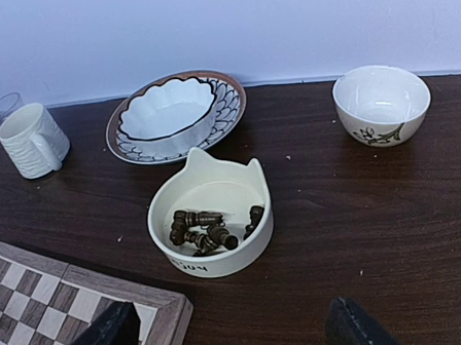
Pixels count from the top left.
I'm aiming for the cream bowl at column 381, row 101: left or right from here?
The answer is right.
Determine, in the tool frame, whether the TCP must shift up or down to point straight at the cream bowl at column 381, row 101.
In the gripper's frame, the vertical direction toward the cream bowl at column 381, row 101 is down.
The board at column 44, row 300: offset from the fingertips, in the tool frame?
In the end effector's own frame, reaching the board at column 44, row 300 takes a move of 0.195 metres to the left, 0.196 metres down and 0.145 metres forward.
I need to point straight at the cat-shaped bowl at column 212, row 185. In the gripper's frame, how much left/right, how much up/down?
Move 0.020 metres to the left and 0.126 metres down.
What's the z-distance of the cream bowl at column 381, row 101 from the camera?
Its depth is about 0.421 metres.
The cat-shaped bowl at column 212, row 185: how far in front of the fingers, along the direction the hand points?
0.277 metres in the pointing direction.
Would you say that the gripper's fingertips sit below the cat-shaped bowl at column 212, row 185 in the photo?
Yes.
